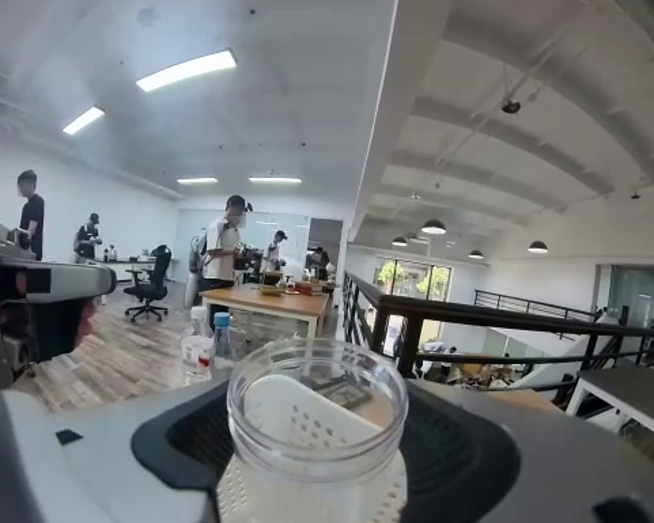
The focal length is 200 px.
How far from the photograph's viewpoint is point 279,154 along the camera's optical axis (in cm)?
466.3

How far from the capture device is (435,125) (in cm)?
289.3

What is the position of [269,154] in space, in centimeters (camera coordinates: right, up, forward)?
(-136.1, 263.9, 471.3)

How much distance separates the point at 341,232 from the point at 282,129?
2.79 m

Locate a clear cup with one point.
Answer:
(316, 467)

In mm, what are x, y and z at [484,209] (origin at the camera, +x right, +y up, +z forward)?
(4348, 1505, 4968)

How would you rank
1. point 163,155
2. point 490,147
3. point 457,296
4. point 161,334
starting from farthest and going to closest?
point 457,296
point 163,155
point 490,147
point 161,334

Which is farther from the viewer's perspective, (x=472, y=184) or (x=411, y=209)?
(x=411, y=209)

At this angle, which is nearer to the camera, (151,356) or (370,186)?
(151,356)

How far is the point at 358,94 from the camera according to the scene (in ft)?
8.59

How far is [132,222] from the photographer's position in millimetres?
4346

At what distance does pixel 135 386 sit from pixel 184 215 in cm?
598.4

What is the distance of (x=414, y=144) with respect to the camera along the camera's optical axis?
11.659 feet

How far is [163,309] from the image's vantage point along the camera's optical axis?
2834 mm

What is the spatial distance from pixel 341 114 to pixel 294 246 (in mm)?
3313

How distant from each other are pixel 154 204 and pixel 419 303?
712.0 cm

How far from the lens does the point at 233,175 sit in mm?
5465

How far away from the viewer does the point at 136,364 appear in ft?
4.68
